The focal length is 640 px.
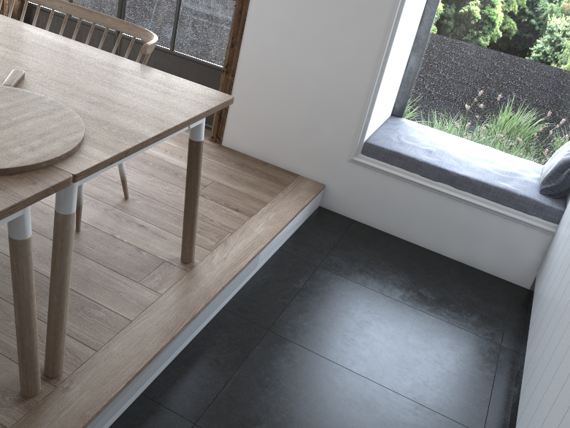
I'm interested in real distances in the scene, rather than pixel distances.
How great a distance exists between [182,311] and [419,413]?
95 centimetres

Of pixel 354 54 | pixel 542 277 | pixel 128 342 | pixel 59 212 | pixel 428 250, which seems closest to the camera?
pixel 59 212

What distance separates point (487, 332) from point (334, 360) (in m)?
0.83

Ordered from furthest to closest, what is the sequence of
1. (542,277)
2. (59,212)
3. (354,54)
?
(354,54), (542,277), (59,212)

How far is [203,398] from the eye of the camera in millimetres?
2299

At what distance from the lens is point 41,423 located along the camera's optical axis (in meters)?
1.88

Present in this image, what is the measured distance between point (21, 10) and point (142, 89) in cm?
256

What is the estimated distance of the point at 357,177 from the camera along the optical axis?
3.61m

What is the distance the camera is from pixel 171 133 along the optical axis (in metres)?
2.05

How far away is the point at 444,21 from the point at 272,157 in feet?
4.08

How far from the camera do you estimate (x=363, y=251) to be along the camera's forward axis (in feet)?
11.2

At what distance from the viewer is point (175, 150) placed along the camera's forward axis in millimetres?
3668

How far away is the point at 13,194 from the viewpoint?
1497mm

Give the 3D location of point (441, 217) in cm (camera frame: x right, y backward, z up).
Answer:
(82, -351, -1)

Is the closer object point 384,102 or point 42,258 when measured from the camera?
point 42,258

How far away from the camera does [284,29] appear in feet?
11.3

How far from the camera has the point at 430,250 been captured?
3599mm

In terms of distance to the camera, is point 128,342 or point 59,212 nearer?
point 59,212

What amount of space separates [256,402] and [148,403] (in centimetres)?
38

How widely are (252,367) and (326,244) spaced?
3.49 ft

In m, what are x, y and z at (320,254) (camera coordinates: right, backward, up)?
(0.18, -3.31, -0.20)

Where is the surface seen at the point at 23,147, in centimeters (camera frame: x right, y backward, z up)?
(-70, -167, 17)

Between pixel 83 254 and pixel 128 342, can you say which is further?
pixel 83 254
